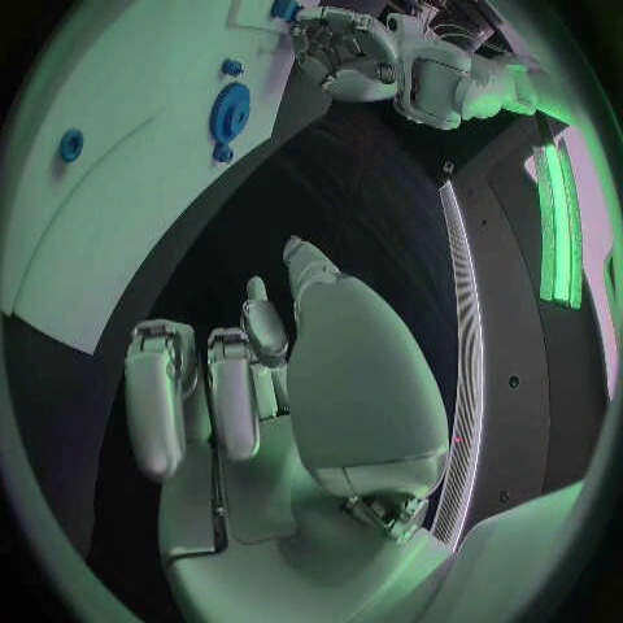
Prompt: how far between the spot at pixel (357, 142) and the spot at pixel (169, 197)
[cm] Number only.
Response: 151.0

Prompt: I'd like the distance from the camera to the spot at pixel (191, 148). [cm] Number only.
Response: 12.5

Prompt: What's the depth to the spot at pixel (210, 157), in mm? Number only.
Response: 164

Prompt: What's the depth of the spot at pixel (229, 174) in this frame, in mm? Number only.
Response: 250

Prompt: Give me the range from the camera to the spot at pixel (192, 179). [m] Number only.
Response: 0.158

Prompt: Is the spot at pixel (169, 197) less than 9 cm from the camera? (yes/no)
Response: No

